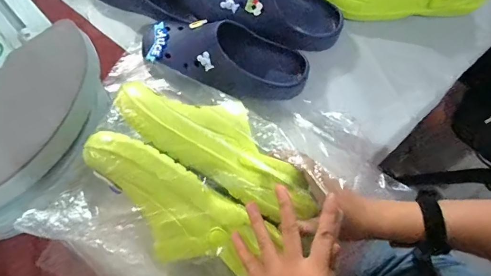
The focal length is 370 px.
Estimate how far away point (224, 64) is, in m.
0.52
